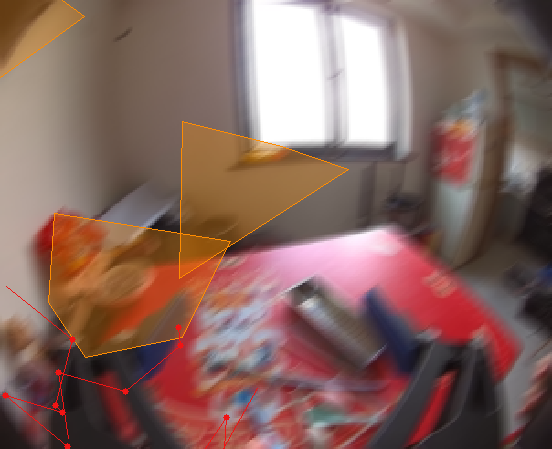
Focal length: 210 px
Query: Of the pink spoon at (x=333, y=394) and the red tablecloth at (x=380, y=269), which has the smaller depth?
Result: The pink spoon is closer.
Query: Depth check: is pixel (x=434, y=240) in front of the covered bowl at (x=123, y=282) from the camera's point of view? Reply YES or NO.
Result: NO
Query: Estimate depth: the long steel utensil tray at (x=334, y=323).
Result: Close to 469mm.
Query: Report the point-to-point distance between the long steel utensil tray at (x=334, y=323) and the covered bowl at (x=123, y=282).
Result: Straight line: 618mm.
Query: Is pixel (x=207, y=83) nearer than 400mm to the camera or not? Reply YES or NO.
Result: NO
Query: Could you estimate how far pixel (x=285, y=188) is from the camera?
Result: 1448mm.
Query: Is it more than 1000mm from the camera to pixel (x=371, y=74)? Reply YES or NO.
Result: YES
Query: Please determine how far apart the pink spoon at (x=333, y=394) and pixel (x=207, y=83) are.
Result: Looks like 1508mm.
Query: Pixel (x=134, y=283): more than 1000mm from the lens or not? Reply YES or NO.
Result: NO
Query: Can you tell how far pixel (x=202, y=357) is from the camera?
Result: Somewhere near 396mm.
